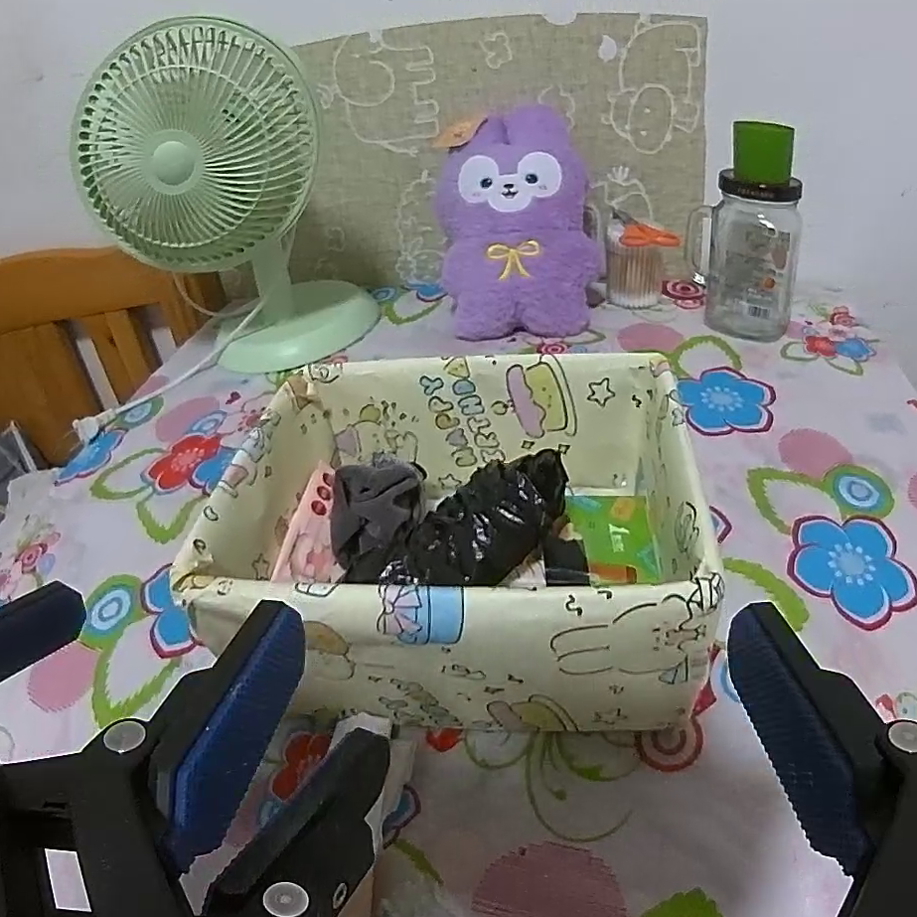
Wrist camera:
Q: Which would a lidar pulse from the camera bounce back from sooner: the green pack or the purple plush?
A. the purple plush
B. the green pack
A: B
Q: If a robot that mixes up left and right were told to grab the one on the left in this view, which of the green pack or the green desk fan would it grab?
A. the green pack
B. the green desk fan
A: A
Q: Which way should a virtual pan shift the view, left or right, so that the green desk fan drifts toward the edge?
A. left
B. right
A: B
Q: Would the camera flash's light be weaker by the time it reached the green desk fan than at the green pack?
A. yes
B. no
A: A
